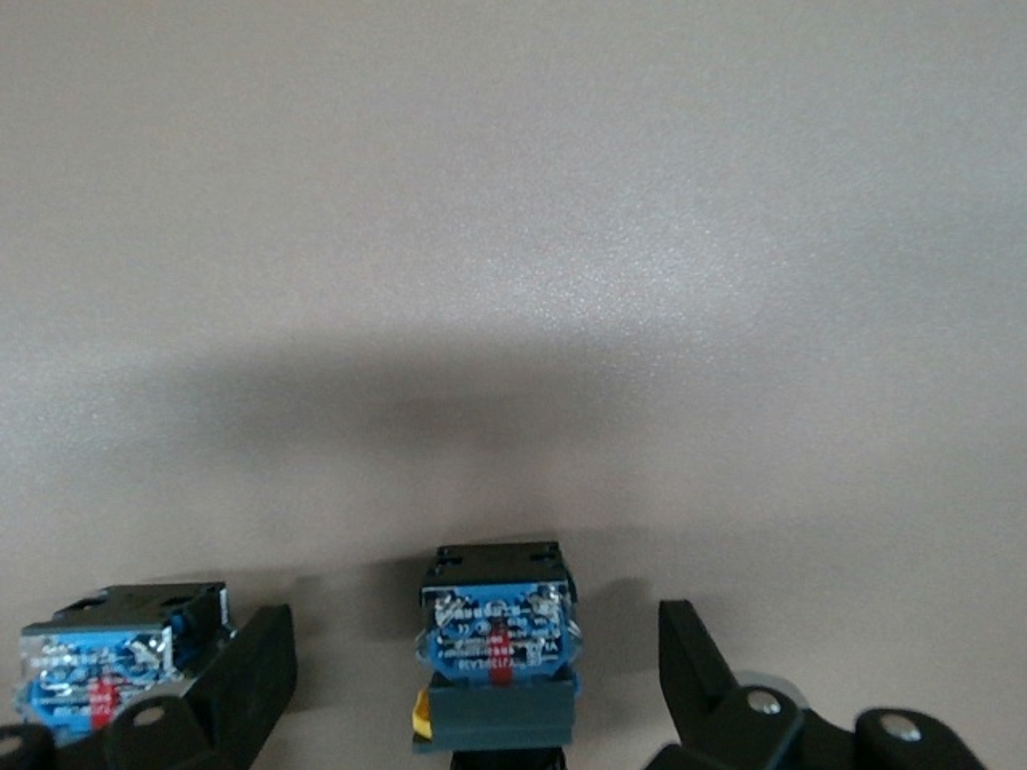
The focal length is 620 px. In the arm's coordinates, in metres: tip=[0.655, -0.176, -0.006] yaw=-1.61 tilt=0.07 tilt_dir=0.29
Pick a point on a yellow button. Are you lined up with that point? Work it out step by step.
Yellow button: pixel (422, 716)
Where the gripper would land: (476, 613)
Error right in the picture ≈ -0.013 m
Error up in the picture ≈ -0.021 m
Picture right, in the arm's axes = (cos(yaw), sin(yaw)) = (cos(-1.61), sin(-1.61)) = (-0.039, -0.999)
Picture up, in the arm's axes = (-sin(yaw), cos(yaw)) = (0.999, -0.039)
Move = error right × picture right + error up × picture up = -0.013 × (-0.039, -0.999) + (-0.021) × (0.999, -0.039) = (-0.020, 0.014) m
Target = tip + move = (0.655, -0.176) + (-0.020, 0.014) = (0.635, -0.162) m
Distance to move = √((-0.020)² + 0.014²) = 0.024 m
Lined up (within 0.02 m)? 0.024 ≥ 0.02, so no
